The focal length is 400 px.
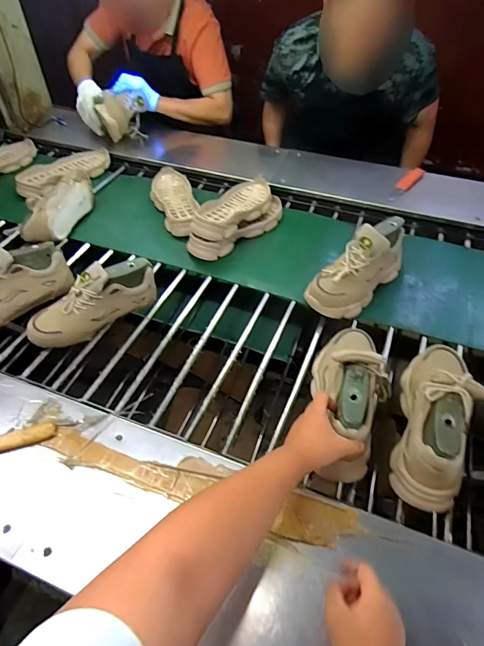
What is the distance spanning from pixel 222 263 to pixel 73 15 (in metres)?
1.25

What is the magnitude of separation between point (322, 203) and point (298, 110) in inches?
16.61

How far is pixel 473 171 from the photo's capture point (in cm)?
226.8

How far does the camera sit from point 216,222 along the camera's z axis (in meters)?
0.94

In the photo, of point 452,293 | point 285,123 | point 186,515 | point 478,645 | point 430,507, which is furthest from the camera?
point 285,123

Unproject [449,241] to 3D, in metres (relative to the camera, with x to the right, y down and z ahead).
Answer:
(0.545, -0.213, 1.057)

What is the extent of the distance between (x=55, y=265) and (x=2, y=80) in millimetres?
876

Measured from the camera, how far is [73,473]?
0.61 meters

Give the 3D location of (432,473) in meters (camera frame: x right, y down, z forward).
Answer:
(0.262, 0.207, 0.553)

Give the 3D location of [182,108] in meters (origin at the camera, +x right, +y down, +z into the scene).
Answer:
(-0.212, -0.761, 1.425)

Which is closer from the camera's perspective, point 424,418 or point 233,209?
point 424,418

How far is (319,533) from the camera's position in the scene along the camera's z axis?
0.56m

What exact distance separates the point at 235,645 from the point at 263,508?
0.22m

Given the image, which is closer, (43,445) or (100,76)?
(43,445)

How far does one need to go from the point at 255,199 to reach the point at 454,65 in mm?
1688

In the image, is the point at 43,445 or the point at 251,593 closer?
the point at 251,593

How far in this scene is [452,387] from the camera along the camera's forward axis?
58.1 centimetres

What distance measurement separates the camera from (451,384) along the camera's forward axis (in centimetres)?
58.3

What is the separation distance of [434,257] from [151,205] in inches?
31.24

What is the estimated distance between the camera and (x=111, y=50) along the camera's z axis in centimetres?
142.2

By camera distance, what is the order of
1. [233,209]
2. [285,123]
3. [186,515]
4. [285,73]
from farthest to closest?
[285,123], [285,73], [233,209], [186,515]

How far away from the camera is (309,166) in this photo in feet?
4.23

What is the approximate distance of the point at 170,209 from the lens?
1.08 metres
